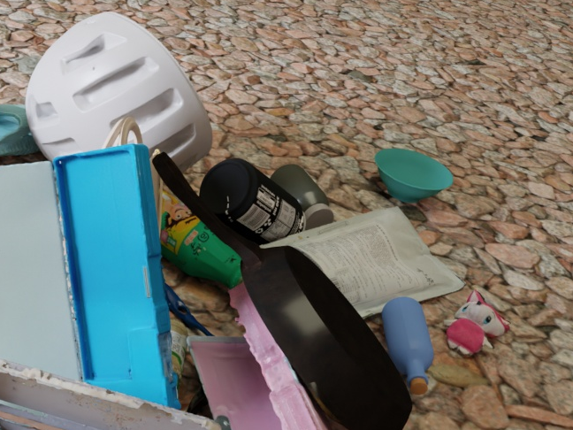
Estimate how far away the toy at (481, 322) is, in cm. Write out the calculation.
Edges: (493, 306), (454, 350)
Actual size ≈ 7.0 cm
Apparent size = √((493 - 454)² + (350 - 306)²) = 59 px
Focal length ≈ 810 px
Distance from the camera = focal length × actual size / apparent size = 810 × 7.0 / 59 = 96.1 cm
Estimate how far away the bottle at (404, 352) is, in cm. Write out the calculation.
Edges: (397, 297), (421, 395)
Actual size ≈ 11.2 cm
Apparent size = √((421 - 397)² + (395 - 297)²) = 101 px
Distance from the camera = focal length × actual size / apparent size = 810 × 11.2 / 101 = 89.8 cm
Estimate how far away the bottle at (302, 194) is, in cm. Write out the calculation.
Edges: (284, 165), (324, 225)
Actual size ≈ 9.9 cm
Apparent size = √((324 - 284)² + (225 - 165)²) = 72 px
Distance from the camera = focal length × actual size / apparent size = 810 × 9.9 / 72 = 111.4 cm
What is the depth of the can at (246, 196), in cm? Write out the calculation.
Edges: (214, 166), (300, 232)
Actual size ≈ 13.3 cm
Apparent size = √((300 - 214)² + (232 - 166)²) = 108 px
Distance from the camera = focal length × actual size / apparent size = 810 × 13.3 / 108 = 99.8 cm
